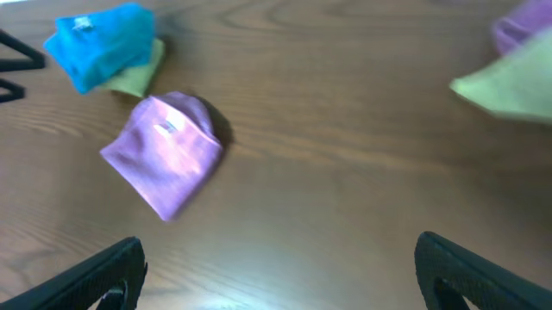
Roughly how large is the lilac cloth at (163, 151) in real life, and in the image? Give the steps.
Physical size ≈ 14.3 cm
Edges: (134, 186), (203, 106)
Apparent size = sqrt((203 - 134)^2 + (186 - 106)^2) = 106 px
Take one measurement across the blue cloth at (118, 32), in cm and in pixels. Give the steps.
Physical size ≈ 17.0 cm
Edges: (59, 61), (153, 16)
Apparent size = sqrt((153 - 59)^2 + (61 - 16)^2) = 104 px
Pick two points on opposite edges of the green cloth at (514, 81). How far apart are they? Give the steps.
Physical size ≈ 7.1 cm
Edges: (502, 59), (535, 118)
Apparent size = sqrt((535 - 502)^2 + (118 - 59)^2) = 68 px
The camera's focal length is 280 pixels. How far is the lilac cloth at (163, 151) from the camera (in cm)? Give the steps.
Depth = focal length * physical size / apparent size = 280 * 14.3 / 106 = 37.8 cm
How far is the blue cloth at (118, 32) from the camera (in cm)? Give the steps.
Depth = focal length * physical size / apparent size = 280 * 17.0 / 104 = 45.8 cm
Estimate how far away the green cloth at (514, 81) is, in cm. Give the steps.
Depth = focal length * physical size / apparent size = 280 * 7.1 / 68 = 29.2 cm
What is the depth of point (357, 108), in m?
0.359
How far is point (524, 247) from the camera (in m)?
0.263
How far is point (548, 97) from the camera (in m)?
0.268
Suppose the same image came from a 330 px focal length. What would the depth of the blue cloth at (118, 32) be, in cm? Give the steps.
Depth = focal length * physical size / apparent size = 330 * 17.0 / 104 = 53.9 cm
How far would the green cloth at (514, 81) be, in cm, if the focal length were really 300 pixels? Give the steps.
Depth = focal length * physical size / apparent size = 300 * 7.1 / 68 = 31.3 cm
